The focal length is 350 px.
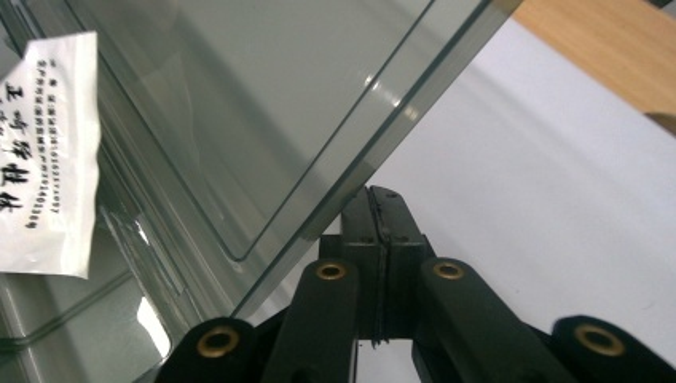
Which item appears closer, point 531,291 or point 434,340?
point 434,340

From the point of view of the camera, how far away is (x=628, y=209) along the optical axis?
14.8cm

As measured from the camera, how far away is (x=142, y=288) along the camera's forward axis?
12.6 cm

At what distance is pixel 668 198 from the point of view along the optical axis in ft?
0.491

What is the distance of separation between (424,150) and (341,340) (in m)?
0.123

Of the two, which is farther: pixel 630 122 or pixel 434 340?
pixel 630 122

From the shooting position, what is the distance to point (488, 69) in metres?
0.179

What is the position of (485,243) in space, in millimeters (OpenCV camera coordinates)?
(62, 22, 144)

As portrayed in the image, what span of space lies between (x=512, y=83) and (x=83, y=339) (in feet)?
0.728

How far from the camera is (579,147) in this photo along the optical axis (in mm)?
160

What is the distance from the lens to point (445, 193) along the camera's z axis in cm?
15.3

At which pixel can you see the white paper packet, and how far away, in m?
(48,150), 0.113 m

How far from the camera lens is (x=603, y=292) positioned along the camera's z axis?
5.35 inches

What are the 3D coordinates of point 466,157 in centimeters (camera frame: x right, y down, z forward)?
(6.0, -1.6, 16.0)

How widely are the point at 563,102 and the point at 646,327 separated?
103 mm

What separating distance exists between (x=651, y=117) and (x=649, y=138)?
0.126 feet

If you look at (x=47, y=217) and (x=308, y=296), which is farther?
(x=47, y=217)

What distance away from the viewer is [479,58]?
18.2 cm
